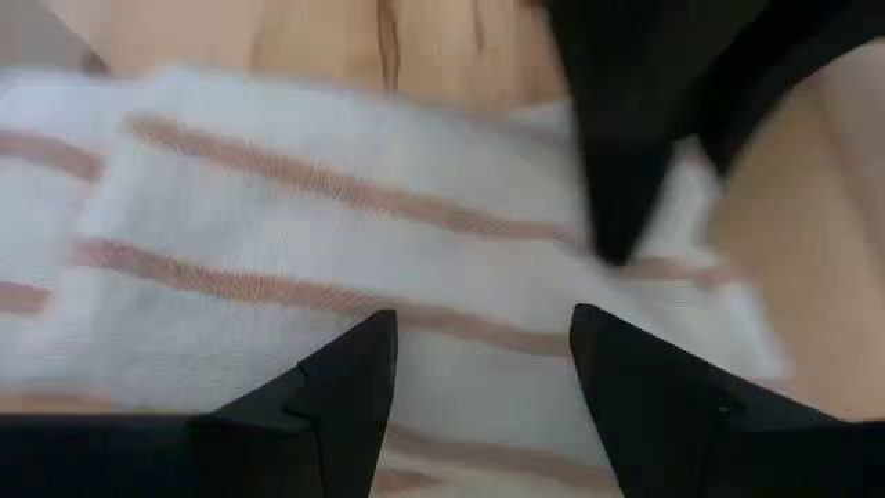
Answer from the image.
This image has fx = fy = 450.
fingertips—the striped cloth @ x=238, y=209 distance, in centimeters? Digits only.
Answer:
9.1
